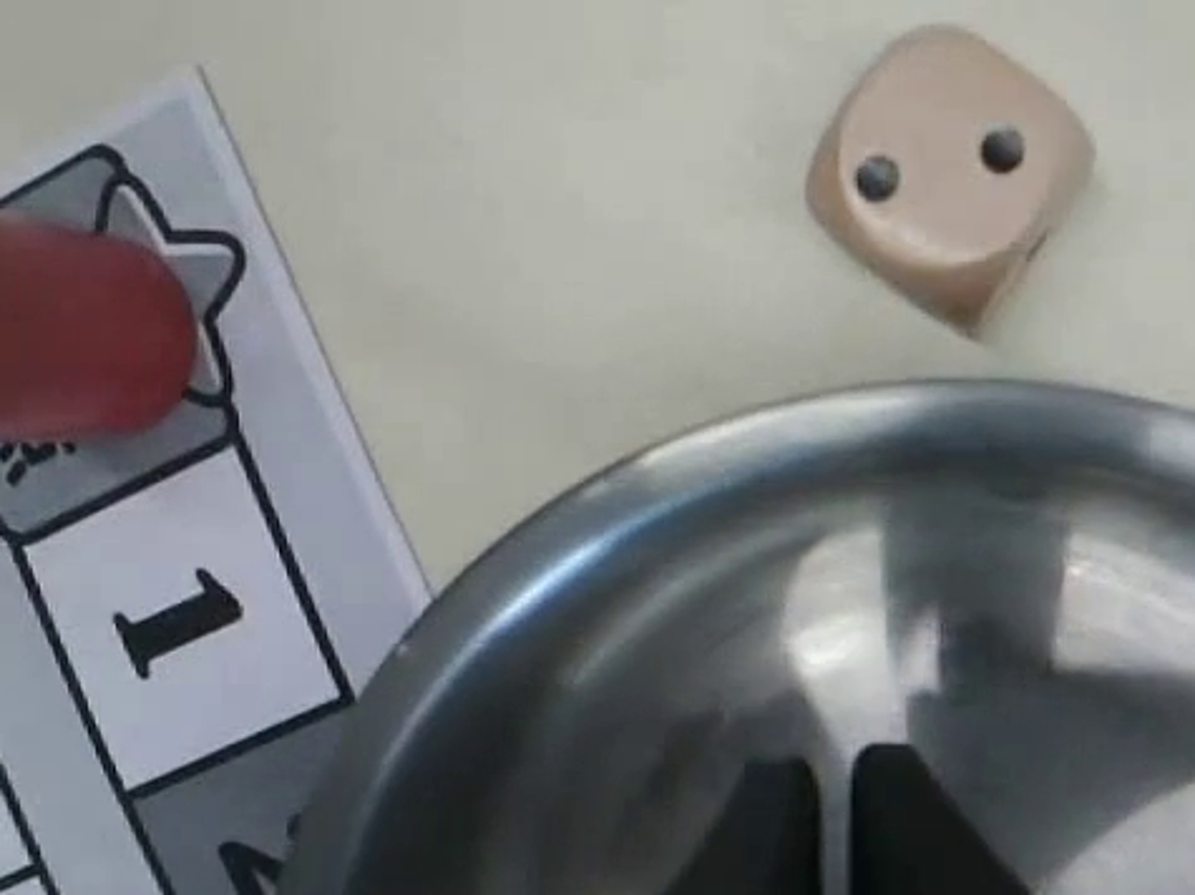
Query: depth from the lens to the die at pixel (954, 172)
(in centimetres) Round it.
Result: From where the picture was taken, the die at pixel (954, 172) is about 15 cm away.
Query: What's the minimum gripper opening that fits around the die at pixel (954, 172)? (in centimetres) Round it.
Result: The true width of the die at pixel (954, 172) is 3 cm.
